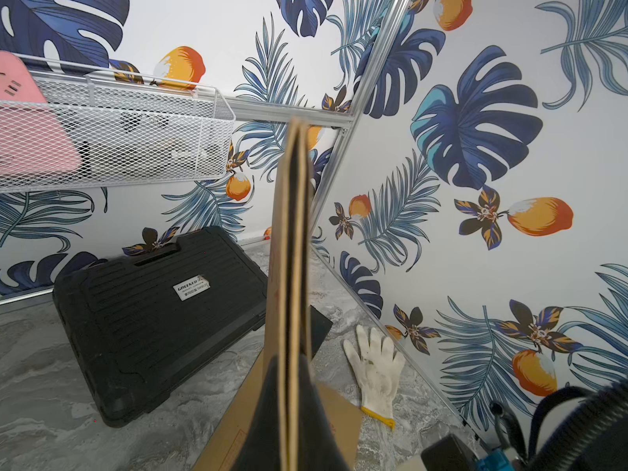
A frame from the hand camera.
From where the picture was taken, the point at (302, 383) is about 3.2 in away.
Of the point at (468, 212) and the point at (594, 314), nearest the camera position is the point at (594, 314).
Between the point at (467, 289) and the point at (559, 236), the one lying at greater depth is the point at (467, 289).
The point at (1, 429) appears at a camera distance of 13.6 in.
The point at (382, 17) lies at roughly 25.4 in from the camera.
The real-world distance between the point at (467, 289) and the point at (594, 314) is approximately 7.6 in.
